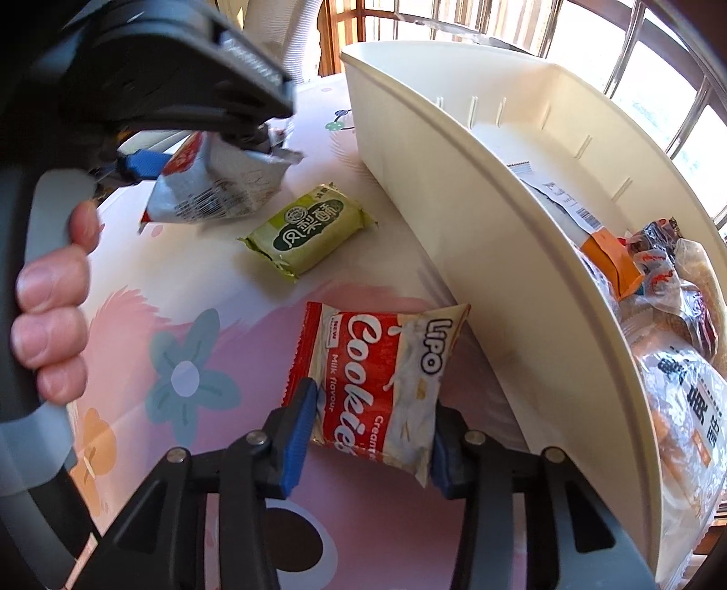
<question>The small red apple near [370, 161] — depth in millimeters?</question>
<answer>I'd need a view that shows the small red apple, and this one doesn't.</answer>
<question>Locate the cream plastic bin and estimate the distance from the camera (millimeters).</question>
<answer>[455, 191], 106 millimetres</answer>
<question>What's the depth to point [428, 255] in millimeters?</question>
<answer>159 millimetres</answer>
